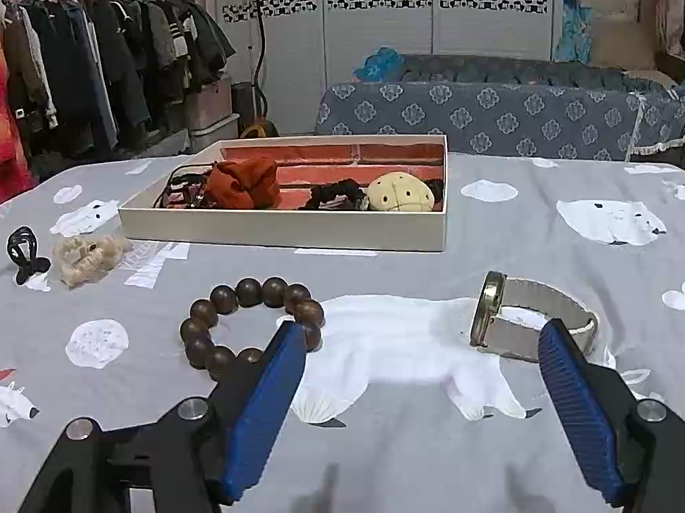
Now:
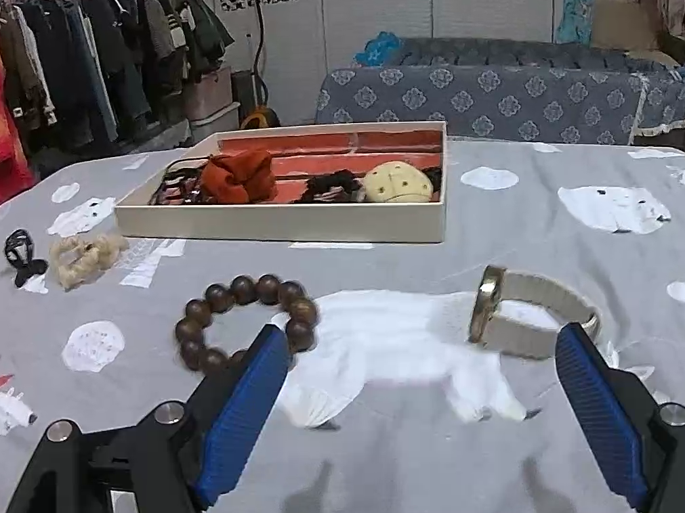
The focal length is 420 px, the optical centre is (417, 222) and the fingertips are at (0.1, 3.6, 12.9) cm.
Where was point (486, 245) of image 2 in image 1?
[486, 253]
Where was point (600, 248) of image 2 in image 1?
[597, 258]
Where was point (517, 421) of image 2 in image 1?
[518, 420]
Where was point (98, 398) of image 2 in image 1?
[103, 394]
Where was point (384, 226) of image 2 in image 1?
[387, 234]
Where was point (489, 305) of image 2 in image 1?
[491, 309]
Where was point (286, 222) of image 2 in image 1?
[290, 228]
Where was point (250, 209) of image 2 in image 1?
[255, 214]
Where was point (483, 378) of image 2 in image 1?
[484, 379]
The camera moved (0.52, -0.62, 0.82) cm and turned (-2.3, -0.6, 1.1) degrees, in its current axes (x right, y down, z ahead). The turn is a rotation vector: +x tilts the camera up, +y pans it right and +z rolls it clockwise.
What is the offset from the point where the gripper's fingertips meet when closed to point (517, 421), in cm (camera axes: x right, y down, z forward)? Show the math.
Match in image 1: (518, 420)
Lens distortion: large, but it mostly cancels out here
Without the rotation = (518, 420) rotated by (2.3, 0.6, -1.1) degrees = (524, 398)
Disparity in y = 398 - 421 = -23 px
Pixels from centre = 398 - 222 = 176 px
Depth = (focal length * move down - pixels from centre * move ahead) / disparity = (420 * (-0.62) - 176 * 0.82) / (-23) = (-260.4 - 144.32) / (-23) = -404.72 / (-23) = 17.6 cm
Right of the camera: about 4.7 cm
Down from the camera: about 9.3 cm
Offset = (right, down, depth) - fingertips = (4.7, 9.3, 17.6) - (0.1, 3.6, 12.9) = (4.6, 5.7, 4.7) cm
Between the fingers? no
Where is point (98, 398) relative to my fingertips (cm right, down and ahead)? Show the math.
Match in image 1: (103, 394)
Lens distortion: too large to triangulate
Estimated depth: about 18.0 cm
Right of the camera: about -19.1 cm
Down from the camera: about 10.6 cm
Offset = (right, down, depth) - fingertips = (-19.1, 10.6, 18.0) - (0.1, 3.6, 12.9) = (-19.2, 7.0, 5.1) cm
Between the fingers? no
